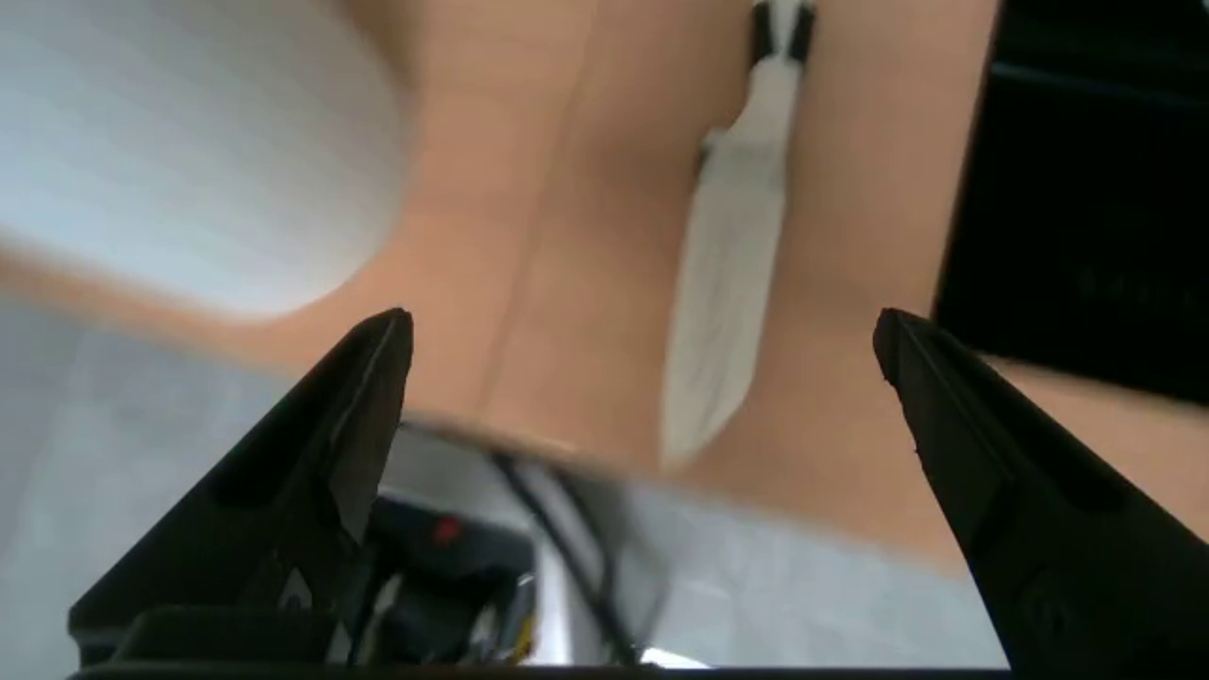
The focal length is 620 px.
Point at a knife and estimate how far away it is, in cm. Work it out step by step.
Position in the image: (737, 303)
Opposite edges: (687, 224), (778, 241)
Span in pixels = √((778 − 687)² + (241 − 224)²) = 93 px
True span ≈ 4.5 cm
Distance from the camera = focal length × true span ÷ span in pixels = 620 × 4.5 ÷ 93 = 30.0 cm
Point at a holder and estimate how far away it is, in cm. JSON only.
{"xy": [189, 152], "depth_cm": 21.0}
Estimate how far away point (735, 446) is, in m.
0.286
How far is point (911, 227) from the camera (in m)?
0.290
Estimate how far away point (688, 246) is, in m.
0.286
